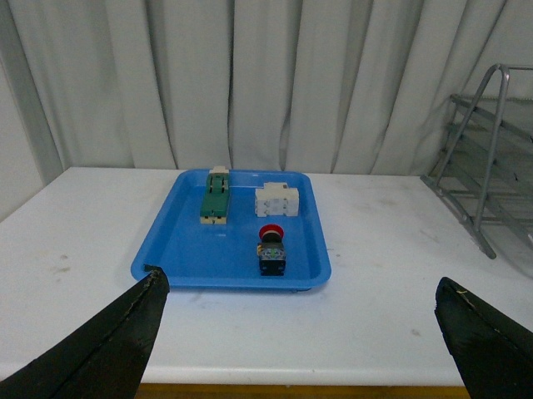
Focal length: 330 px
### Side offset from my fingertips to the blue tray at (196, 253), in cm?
Left: 11.1 cm

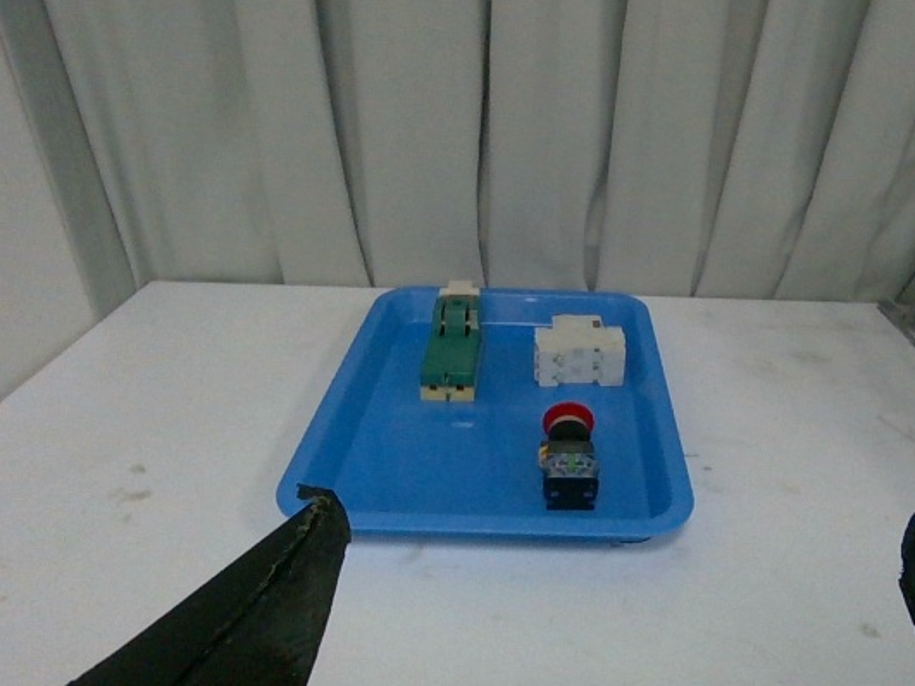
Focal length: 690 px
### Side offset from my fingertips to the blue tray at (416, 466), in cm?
Left: 10.4 cm

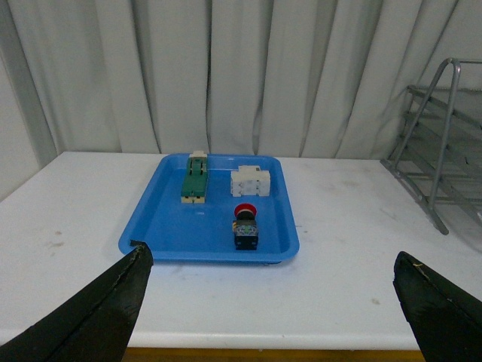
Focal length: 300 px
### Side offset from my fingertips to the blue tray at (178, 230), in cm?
Left: 11.1 cm

